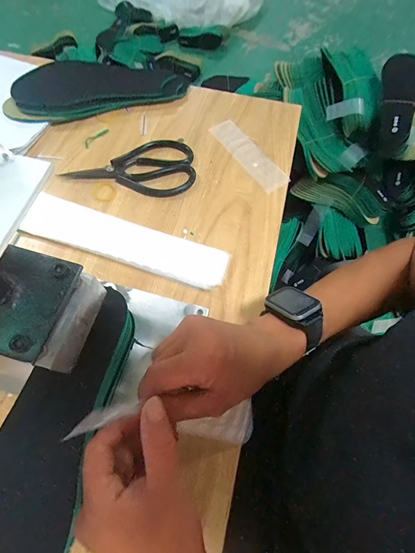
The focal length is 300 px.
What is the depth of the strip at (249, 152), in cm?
45.6
